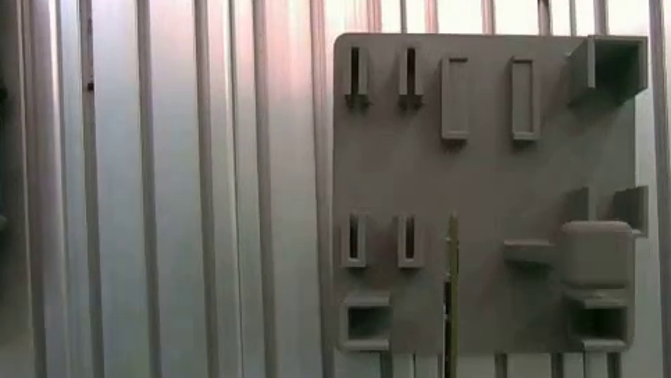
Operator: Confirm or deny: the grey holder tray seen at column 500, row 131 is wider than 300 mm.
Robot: Nope.
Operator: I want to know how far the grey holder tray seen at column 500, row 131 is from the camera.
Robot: 0.374 m.
